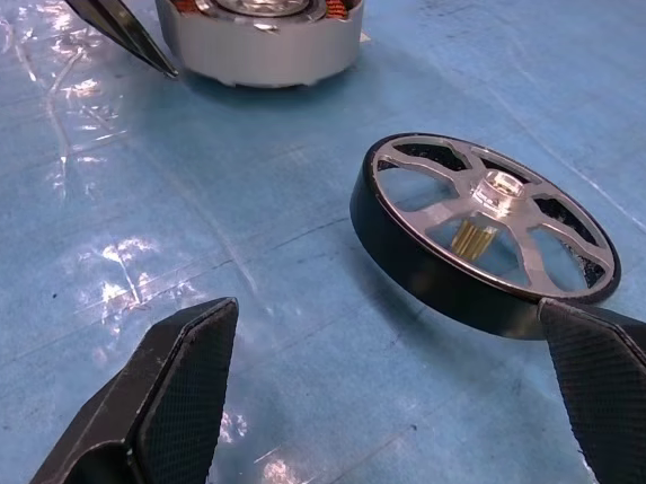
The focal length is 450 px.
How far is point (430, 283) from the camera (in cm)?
11.4
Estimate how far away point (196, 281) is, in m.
0.147
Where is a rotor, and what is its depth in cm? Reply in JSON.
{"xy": [486, 236], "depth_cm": 14.1}
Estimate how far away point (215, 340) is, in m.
0.085
